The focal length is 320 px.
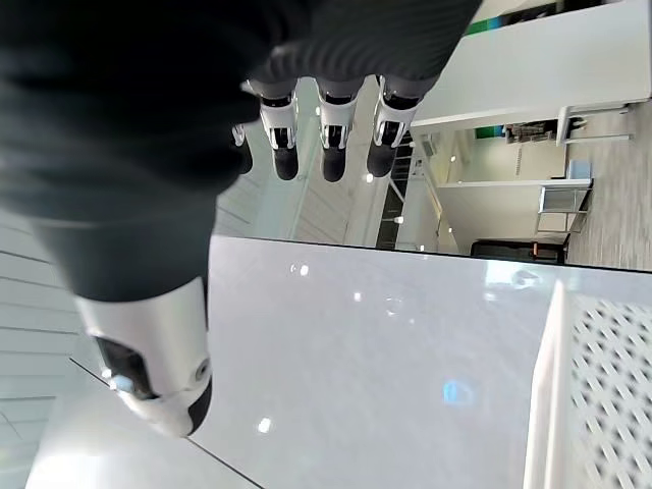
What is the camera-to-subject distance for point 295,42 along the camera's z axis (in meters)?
0.072

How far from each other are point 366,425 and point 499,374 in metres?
0.289

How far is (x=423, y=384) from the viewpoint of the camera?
2.255 feet

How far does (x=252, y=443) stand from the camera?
0.836 meters

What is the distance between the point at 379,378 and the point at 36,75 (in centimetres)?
76.2

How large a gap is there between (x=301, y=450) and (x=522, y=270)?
63.4cm

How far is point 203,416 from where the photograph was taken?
0.082 meters

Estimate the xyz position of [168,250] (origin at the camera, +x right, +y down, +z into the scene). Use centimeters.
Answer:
(-2.8, -0.2, 6.2)

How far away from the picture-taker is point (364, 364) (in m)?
0.748

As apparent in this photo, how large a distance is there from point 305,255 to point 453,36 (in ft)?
2.930

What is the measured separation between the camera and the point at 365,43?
3.15 inches

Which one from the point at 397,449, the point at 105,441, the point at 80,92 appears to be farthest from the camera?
the point at 105,441

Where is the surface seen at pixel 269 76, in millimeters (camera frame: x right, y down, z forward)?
(-11, -48, 84)

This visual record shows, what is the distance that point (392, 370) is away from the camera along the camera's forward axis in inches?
28.29

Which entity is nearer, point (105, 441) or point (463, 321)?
point (463, 321)

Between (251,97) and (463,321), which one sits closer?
(251,97)

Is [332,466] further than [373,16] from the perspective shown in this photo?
Yes

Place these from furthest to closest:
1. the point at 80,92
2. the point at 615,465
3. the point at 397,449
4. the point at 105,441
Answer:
the point at 105,441 > the point at 397,449 > the point at 615,465 > the point at 80,92

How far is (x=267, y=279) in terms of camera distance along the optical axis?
40.25 inches

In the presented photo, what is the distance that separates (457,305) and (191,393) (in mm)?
736

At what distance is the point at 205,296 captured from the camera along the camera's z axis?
0.072 meters

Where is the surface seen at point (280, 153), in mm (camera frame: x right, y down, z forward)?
(-15, -54, 164)
